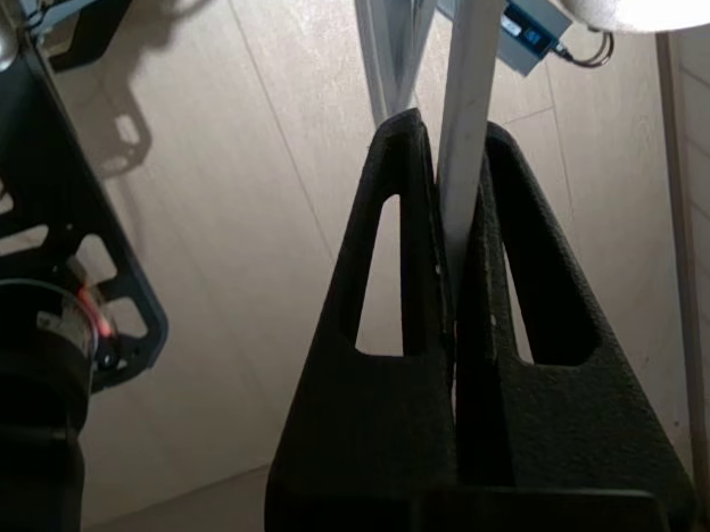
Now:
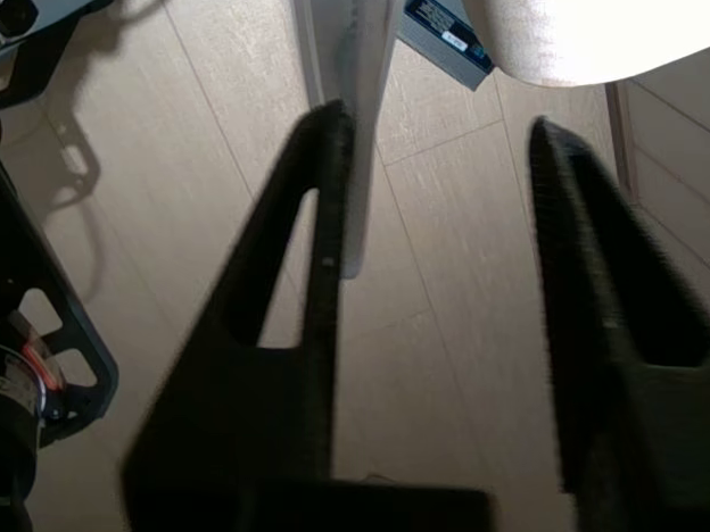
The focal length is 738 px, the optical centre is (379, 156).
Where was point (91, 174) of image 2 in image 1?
[143, 144]
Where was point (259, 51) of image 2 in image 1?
[312, 28]
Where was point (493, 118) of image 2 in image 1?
[543, 106]
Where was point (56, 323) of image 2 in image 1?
[111, 271]
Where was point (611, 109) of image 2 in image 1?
[664, 100]
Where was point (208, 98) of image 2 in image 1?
[259, 73]
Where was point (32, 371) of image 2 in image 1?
[86, 315]
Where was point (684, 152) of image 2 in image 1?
out of view
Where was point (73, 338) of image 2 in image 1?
[126, 287]
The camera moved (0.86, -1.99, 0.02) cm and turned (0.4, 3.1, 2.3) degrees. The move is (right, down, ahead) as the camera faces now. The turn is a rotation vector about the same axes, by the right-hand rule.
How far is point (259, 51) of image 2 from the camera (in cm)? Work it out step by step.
Match in image 1: (312, 28)
Lens distortion: small
With the camera's turn undone = (312, 28) rotated by (-0.4, -3.1, -2.3) degrees = (267, 36)
Disparity in y = 36 − 51 = -15 px
Pixels from centre = 36 − 156 = -120 px
Depth = (focal length × move down − pixels from centre × move ahead) ÷ disparity = (738 × (-1.99) − (-120) × 0.02) ÷ (-15) = (-1468.62 − (-2.4)) ÷ (-15) = -1466.22 ÷ (-15) = 97.7 cm
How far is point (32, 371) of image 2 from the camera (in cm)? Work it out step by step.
Match in image 1: (86, 315)
Lens distortion: small
With the camera's turn undone = (86, 315) rotated by (-0.4, -3.1, -2.3) degrees = (45, 337)
Disparity in y = 337 − 371 = -34 px
Pixels from centre = 337 − 156 = 181 px
Depth = (focal length × move down − pixels from centre × move ahead) ÷ disparity = (738 × (-1.99) − 181 × 0.02) ÷ (-34) = (-1468.62 − 3.62) ÷ (-34) = -1472.24 ÷ (-34) = 43.3 cm
